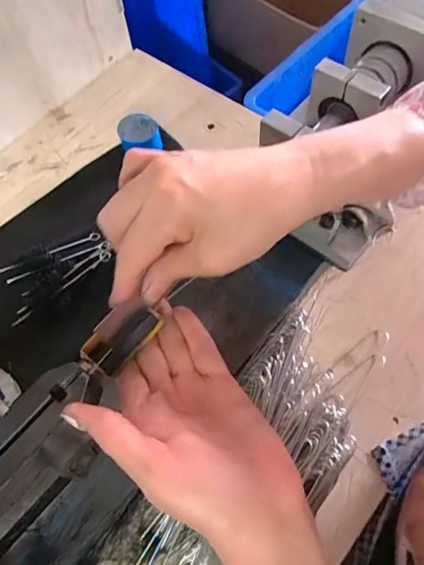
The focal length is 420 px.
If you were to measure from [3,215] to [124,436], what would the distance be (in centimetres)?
40.5

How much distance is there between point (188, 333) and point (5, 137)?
0.45 metres

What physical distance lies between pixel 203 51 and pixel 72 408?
1243 millimetres

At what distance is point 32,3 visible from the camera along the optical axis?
0.49 meters

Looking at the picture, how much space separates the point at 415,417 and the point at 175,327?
0.25 m

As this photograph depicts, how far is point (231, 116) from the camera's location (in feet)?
1.86

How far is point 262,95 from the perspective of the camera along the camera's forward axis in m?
0.69

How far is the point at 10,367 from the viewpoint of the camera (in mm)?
421

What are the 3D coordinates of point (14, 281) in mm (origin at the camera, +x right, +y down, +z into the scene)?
(-211, -1, 452)

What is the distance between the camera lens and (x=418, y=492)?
283 millimetres

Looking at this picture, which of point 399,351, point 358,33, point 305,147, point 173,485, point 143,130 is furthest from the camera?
point 143,130

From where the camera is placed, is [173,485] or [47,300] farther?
[47,300]

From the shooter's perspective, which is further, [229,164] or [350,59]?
[350,59]

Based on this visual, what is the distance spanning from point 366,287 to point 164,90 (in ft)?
1.26

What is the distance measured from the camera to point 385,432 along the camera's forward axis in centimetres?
38.3

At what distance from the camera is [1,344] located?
0.43 metres

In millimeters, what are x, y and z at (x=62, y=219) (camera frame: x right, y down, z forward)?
(-175, -74, 494)

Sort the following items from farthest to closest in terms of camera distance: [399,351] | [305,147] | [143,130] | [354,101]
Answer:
[143,130]
[399,351]
[354,101]
[305,147]

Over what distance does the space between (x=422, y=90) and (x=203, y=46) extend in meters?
1.12

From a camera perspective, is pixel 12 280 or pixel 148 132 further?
pixel 148 132

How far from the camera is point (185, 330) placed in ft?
0.93

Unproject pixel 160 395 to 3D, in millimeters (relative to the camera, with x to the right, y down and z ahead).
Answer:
(-31, 69, 259)

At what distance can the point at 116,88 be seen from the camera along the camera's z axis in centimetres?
59.9
